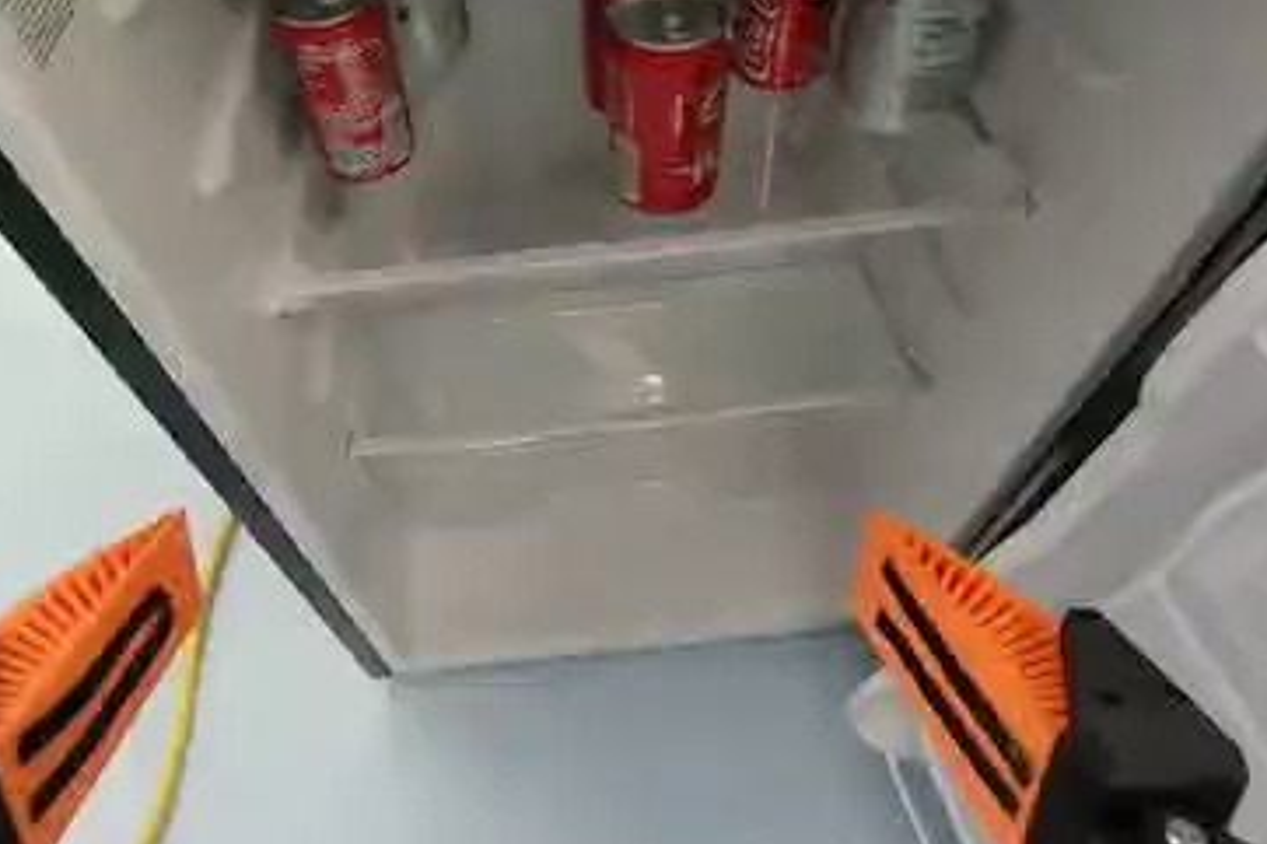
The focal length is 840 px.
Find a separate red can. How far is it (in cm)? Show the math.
Pixel: (327, 19)
Opposite edges: (300, 90), (394, 52)
Size in pixels = sqrt((394 - 300)^2 + (90 - 52)^2) = 101 px
Physical size: about 5.2 cm
Distance = focal length * physical size / size in pixels = 840 * 5.2 / 101 = 43.2 cm
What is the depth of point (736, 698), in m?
0.656
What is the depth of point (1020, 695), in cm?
12.4
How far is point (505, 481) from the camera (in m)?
0.746
